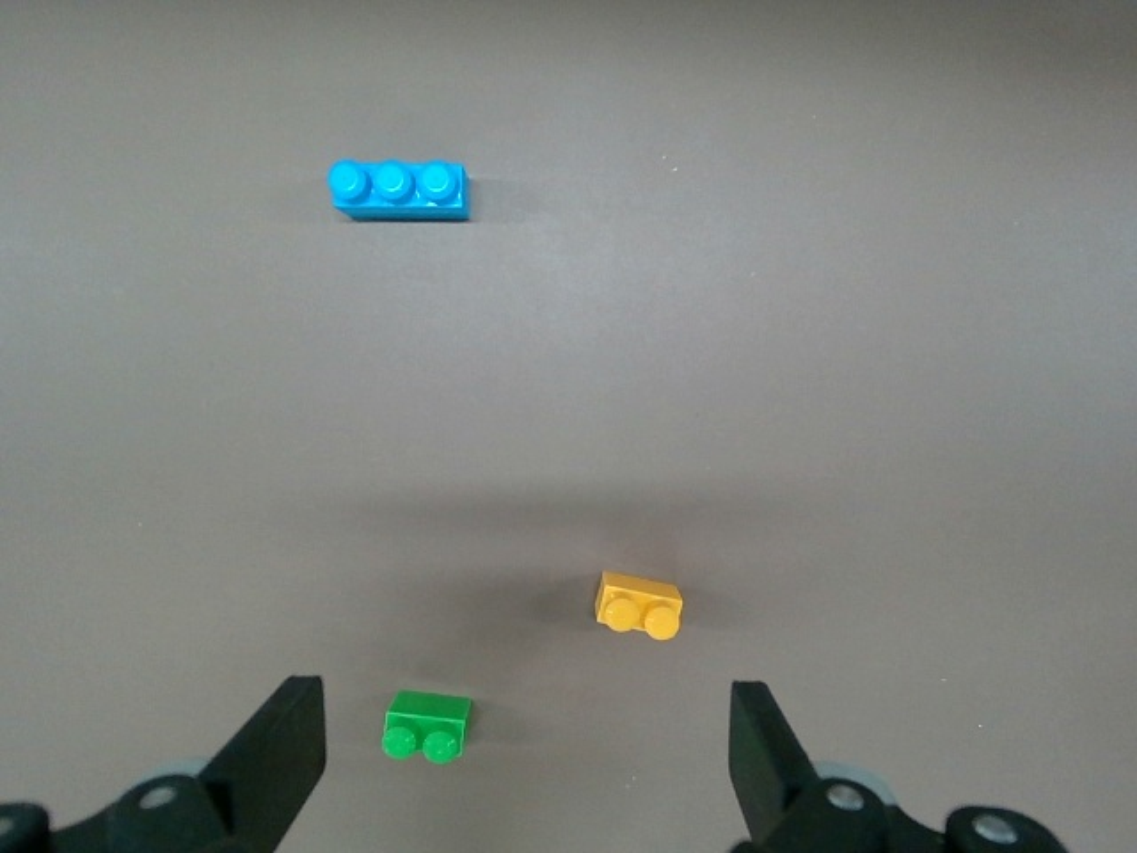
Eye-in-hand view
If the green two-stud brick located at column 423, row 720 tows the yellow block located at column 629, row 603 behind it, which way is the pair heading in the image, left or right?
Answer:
left
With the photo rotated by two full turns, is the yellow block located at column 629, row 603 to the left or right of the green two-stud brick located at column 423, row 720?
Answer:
right
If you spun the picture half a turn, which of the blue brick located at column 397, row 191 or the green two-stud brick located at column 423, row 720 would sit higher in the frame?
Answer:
the green two-stud brick
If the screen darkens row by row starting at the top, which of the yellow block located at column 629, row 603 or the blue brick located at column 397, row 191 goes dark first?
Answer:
the blue brick
